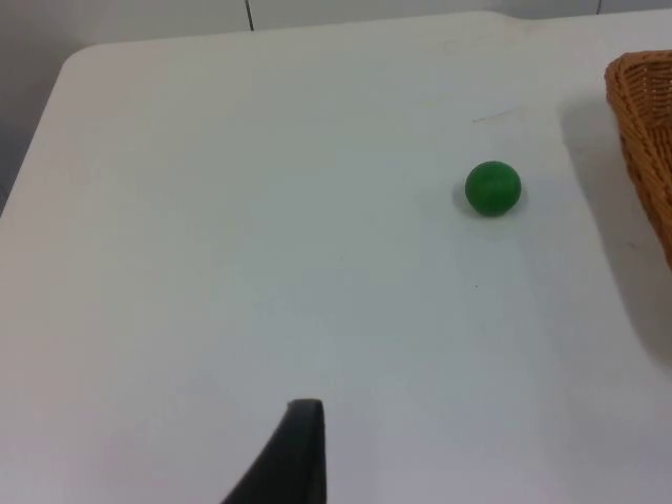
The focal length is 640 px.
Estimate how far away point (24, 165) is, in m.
0.61
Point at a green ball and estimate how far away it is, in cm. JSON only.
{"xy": [494, 189], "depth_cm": 50.5}
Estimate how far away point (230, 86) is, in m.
0.67
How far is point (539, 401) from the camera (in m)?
0.42
